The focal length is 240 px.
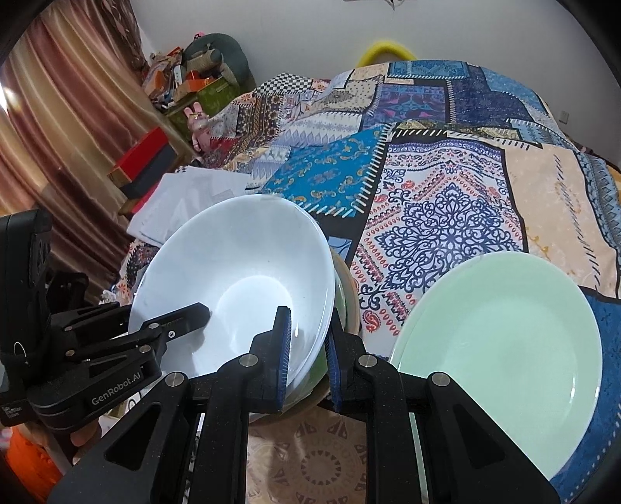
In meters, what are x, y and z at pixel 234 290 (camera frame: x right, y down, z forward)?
(-0.050, 0.023, 0.169)

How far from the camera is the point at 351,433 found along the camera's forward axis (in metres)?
0.129

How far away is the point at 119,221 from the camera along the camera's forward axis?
1.177 metres

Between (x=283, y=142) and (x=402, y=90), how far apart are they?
0.363m

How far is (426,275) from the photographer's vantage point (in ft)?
0.568

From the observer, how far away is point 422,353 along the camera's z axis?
129mm

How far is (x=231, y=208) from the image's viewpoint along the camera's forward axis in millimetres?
164

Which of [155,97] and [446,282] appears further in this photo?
[155,97]

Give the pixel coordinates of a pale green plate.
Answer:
(505, 349)

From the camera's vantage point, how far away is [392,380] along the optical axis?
6.5 cm

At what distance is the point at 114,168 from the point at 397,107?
1.002 m

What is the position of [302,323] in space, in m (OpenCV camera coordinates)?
(0.000, 0.036, 0.127)

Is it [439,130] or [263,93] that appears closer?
[439,130]

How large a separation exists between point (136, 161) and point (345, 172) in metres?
0.868

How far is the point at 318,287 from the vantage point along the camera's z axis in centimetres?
11.8

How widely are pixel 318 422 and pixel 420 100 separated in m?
0.663

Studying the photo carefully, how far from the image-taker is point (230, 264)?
0.172 meters

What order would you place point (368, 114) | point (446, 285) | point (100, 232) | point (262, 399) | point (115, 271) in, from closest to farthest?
point (262, 399) → point (446, 285) → point (368, 114) → point (100, 232) → point (115, 271)
